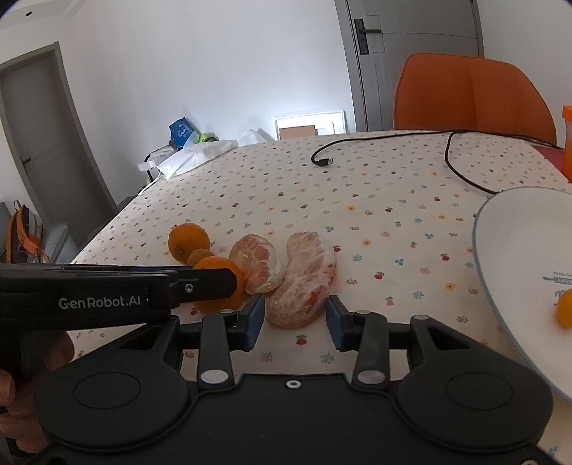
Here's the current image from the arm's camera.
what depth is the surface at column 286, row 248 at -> Approximately 0.23 m
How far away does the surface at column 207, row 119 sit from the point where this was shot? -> Approximately 1.79 m
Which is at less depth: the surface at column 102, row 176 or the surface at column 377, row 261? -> The surface at column 377, row 261
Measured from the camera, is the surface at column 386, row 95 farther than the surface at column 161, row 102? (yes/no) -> No
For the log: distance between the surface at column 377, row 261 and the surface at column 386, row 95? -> Approximately 1.56 m
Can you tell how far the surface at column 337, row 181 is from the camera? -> Approximately 0.32 m
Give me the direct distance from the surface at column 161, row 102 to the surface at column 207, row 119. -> Approximately 0.46 m
